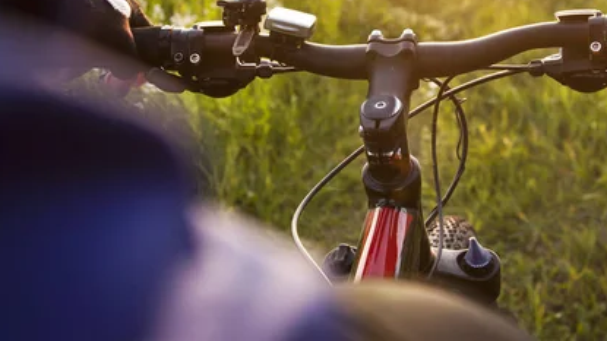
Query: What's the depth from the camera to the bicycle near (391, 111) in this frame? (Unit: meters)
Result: 0.950
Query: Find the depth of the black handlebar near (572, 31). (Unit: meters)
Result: 1.018
